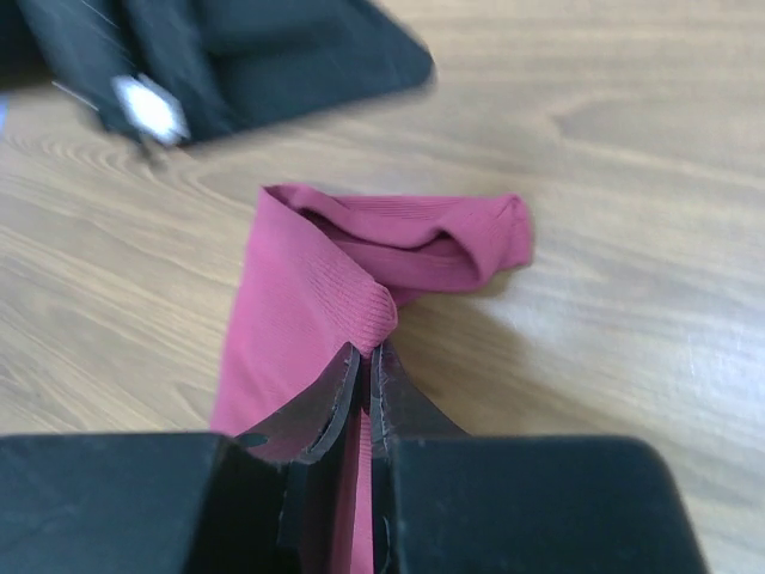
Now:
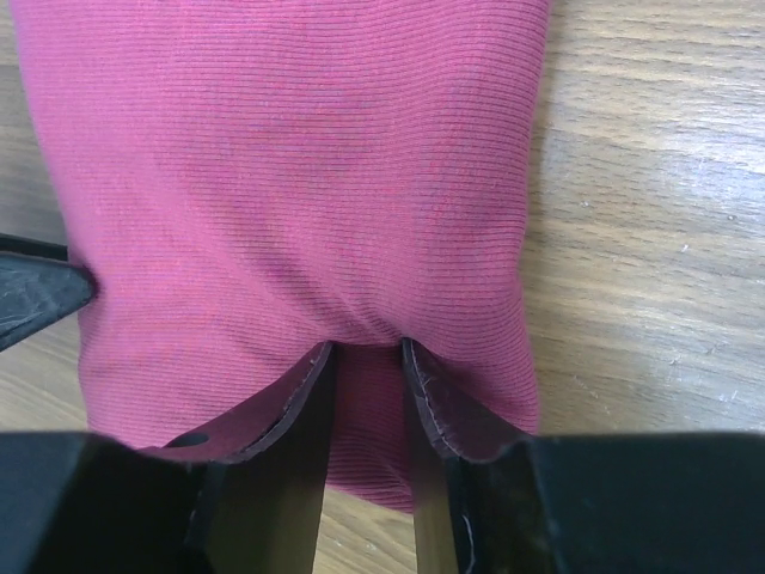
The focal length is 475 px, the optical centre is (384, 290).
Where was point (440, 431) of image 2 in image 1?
on the gripper
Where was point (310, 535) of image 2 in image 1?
on the gripper
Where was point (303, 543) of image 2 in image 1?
on the gripper
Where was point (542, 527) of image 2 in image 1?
on the gripper
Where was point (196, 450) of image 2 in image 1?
on the gripper
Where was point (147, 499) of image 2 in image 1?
on the gripper
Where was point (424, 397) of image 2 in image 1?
on the gripper
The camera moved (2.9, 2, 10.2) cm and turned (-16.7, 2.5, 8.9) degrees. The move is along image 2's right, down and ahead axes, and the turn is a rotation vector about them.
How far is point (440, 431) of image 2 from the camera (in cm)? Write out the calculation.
Same point in image 1: it moves with the camera, so can't triangulate
Estimated depth ≈ 7.8 cm
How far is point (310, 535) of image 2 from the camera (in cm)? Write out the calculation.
Same point in image 1: it moves with the camera, so can't triangulate
Estimated depth ≈ 10.2 cm
